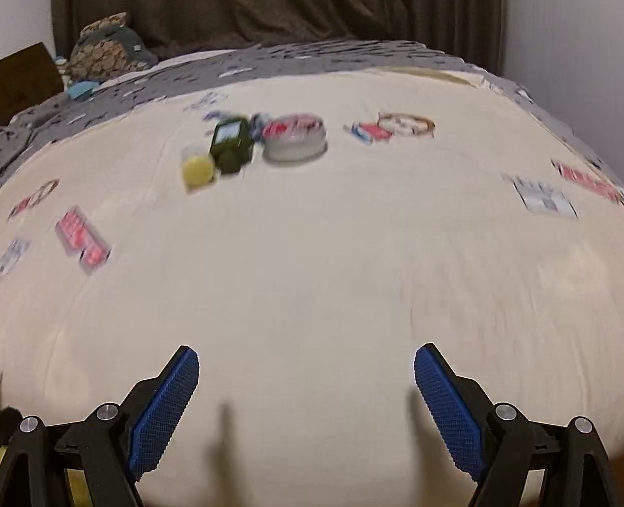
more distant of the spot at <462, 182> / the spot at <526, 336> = the spot at <462, 182>
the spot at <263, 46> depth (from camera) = 122.7 cm
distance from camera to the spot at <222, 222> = 23.7 cm
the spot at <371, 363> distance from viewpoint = 14.5 cm
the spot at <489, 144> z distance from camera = 30.8 cm
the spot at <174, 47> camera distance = 130.3 cm
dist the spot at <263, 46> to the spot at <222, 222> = 139.7 cm
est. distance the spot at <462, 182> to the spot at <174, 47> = 175.1 cm
